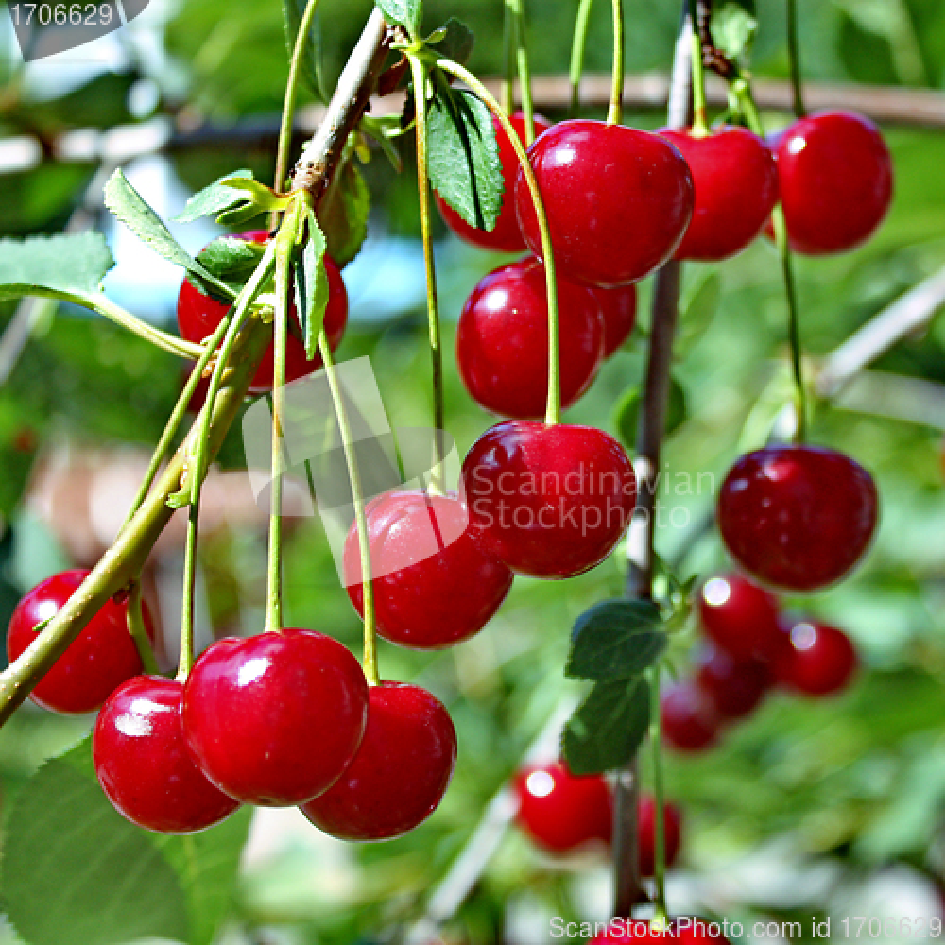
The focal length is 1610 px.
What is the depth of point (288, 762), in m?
0.166
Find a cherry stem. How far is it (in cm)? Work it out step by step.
Pixel: (429, 273)
Opposite edges: (418, 57), (441, 492)
Apparent size = √((441 − 418)² + (492 − 57)²) = 436 px
Actual size ≈ 5.0 cm
Distance = focal length × actual size ÷ apparent size = 1610 × 5.0 ÷ 436 = 18.5 cm
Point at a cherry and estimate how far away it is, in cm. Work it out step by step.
Pixel: (274, 715)
Opposite edges: (188, 741), (365, 687)
Apparent size = √((365 − 188)² + (741 − 687)²) = 185 px
Actual size ≈ 1.9 cm
Distance = focal length × actual size ÷ apparent size = 1610 × 1.9 ÷ 185 = 16.5 cm
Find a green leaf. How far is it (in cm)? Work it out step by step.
Pixel: (465, 157)
Opposite edges: (445, 84), (482, 229)
Apparent size = √((482 − 445)² + (229 − 84)²) = 150 px
Actual size ≈ 1.7 cm
Distance = focal length × actual size ÷ apparent size = 1610 × 1.7 ÷ 150 = 18.2 cm
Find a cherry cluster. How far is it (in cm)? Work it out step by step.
Pixel: (751, 662)
Opposite edges: (662, 713), (826, 624)
Apparent size = √((826 − 662)² + (713 − 624)²) = 187 px
Actual size ≈ 4.2 cm
Distance = focal length × actual size ÷ apparent size = 1610 × 4.2 ÷ 187 = 36.2 cm
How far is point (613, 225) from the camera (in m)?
0.185
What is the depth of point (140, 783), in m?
0.175
